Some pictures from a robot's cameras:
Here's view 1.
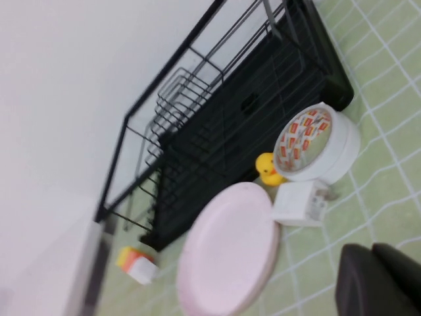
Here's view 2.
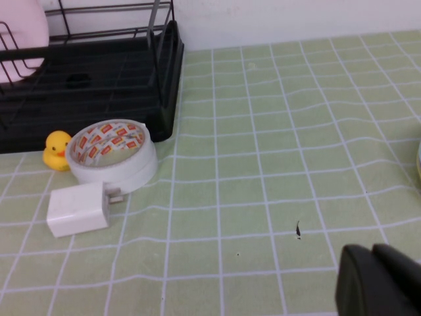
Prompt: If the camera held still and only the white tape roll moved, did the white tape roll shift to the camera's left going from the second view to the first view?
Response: no

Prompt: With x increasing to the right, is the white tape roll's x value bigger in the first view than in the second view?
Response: yes

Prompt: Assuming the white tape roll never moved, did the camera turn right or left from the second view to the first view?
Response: left

